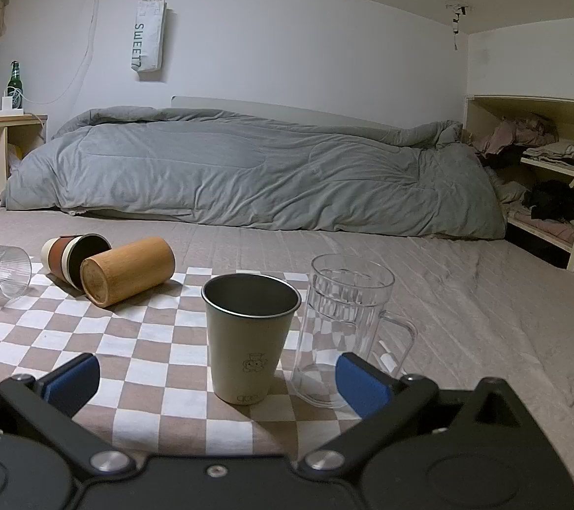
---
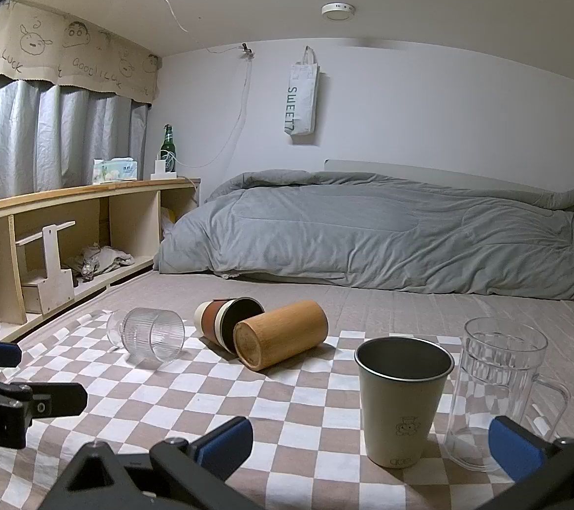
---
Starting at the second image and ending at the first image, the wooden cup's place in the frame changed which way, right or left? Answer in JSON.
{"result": "left"}
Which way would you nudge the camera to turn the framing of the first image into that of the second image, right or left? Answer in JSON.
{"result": "left"}
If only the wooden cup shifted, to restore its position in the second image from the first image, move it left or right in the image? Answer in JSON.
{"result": "right"}
